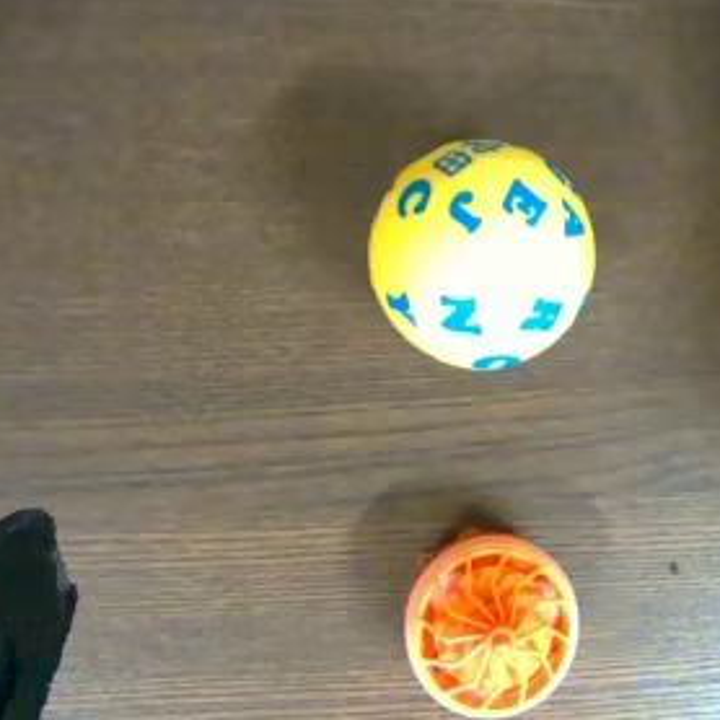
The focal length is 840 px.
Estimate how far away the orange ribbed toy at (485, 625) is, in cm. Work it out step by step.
Real span: about 5.0 cm
Edges: (407, 625), (576, 625)
Span in the image = 576 - 407 = 169 px
Distance from the camera = focal length * real span / span in the image = 840 * 5.0 / 169 = 24.9 cm
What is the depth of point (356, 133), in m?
0.286
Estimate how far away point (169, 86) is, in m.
0.281
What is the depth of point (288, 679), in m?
0.263
